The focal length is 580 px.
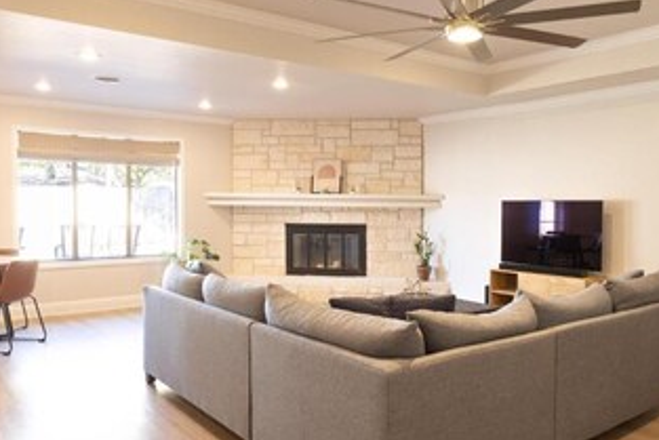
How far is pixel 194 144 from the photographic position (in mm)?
8094

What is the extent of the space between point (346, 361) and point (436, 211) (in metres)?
5.45

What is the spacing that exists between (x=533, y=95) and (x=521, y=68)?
1.21 feet

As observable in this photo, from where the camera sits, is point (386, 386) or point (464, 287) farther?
point (464, 287)

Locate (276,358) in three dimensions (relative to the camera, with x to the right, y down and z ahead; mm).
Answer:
(-243, 682, 2892)

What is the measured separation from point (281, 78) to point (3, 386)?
331 centimetres

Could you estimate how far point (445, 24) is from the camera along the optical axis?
9.44 feet

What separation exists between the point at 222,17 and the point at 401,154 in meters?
3.90

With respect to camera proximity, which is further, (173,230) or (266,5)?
(173,230)

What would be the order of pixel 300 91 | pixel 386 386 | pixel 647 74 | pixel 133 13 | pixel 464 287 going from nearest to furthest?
pixel 386 386, pixel 133 13, pixel 647 74, pixel 300 91, pixel 464 287

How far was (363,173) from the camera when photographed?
26.0ft

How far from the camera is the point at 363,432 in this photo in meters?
2.35

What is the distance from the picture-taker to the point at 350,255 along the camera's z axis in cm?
803

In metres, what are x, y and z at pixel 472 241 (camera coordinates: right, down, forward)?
(1.82, 0.26, 7.14)

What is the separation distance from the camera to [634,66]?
4750mm

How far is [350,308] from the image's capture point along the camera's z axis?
130 inches

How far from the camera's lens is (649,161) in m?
5.30

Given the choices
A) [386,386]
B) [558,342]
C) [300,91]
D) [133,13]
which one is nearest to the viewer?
[386,386]

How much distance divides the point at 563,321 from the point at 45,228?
6.26 metres

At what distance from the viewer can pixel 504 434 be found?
2650mm

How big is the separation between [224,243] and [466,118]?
3772 millimetres

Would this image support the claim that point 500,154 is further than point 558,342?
Yes

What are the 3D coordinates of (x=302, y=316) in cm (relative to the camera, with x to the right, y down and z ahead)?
(-12, 47, 287)
